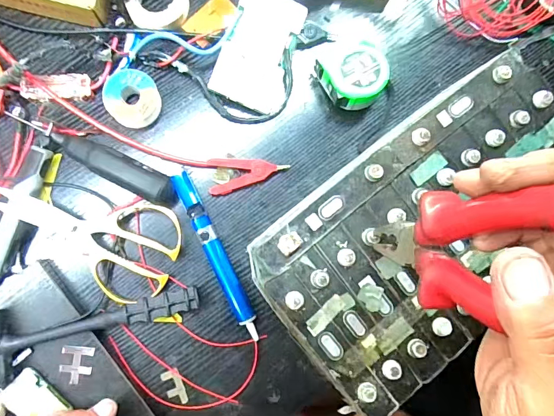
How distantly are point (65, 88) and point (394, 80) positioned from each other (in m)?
0.360

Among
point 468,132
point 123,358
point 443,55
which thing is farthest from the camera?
point 443,55

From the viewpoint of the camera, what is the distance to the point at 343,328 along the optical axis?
338 millimetres

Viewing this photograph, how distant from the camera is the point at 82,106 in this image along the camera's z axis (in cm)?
41.3

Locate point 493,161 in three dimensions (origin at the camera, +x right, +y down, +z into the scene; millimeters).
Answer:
(101, -22, 195)

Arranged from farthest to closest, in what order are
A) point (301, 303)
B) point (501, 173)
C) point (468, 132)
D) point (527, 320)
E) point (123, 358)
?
point (123, 358)
point (468, 132)
point (301, 303)
point (501, 173)
point (527, 320)

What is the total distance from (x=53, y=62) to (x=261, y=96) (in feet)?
0.739

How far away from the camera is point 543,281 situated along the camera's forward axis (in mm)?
159

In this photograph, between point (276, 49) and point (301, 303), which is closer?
point (301, 303)

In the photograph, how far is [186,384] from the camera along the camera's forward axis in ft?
1.355

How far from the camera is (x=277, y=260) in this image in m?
0.334

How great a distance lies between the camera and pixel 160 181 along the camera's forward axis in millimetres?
390

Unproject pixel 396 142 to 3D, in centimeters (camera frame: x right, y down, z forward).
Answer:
(10.3, -5.7, 35.4)

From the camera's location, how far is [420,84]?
47.0 cm

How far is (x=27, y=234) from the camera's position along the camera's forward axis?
394 millimetres

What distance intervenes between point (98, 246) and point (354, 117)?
310 millimetres

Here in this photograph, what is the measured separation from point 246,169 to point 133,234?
13.5cm

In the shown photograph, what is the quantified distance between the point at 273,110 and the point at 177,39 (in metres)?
0.123

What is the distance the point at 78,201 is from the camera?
431 millimetres

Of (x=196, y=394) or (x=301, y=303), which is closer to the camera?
(x=301, y=303)

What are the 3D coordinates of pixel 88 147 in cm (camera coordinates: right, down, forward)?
(-18.7, -6.0, 38.8)

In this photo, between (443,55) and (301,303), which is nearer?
(301,303)

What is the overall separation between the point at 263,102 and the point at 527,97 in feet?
0.812
